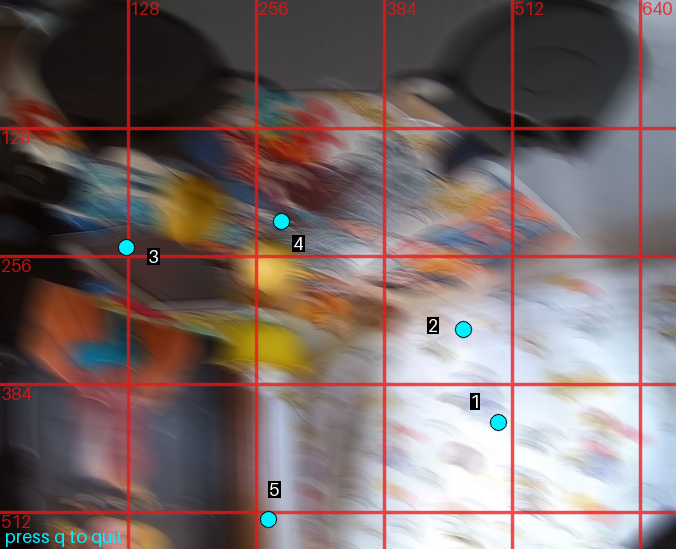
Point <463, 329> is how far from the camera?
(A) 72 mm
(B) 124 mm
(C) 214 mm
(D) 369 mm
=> D
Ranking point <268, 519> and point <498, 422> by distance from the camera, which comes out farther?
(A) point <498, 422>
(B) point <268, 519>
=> B
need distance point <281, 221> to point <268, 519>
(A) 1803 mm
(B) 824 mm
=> B
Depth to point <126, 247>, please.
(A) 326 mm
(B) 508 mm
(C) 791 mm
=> A
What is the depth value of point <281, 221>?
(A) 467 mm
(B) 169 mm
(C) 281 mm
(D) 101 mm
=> C
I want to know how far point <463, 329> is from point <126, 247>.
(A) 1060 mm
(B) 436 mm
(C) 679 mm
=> B
